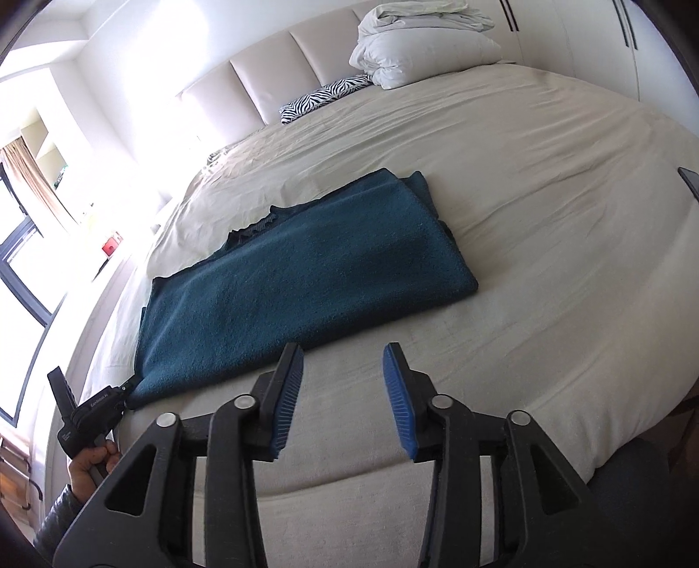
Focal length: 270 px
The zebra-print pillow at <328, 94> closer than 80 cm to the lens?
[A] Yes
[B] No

B

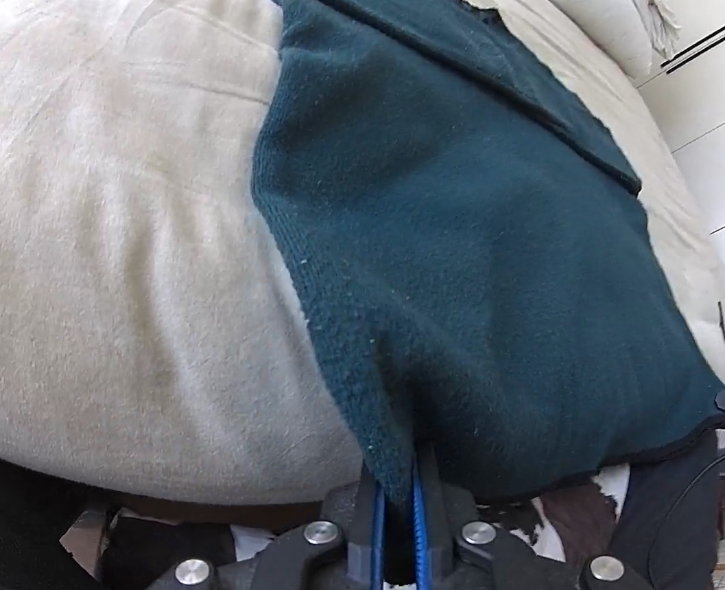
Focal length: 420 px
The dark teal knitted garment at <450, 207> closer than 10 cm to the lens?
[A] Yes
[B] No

B

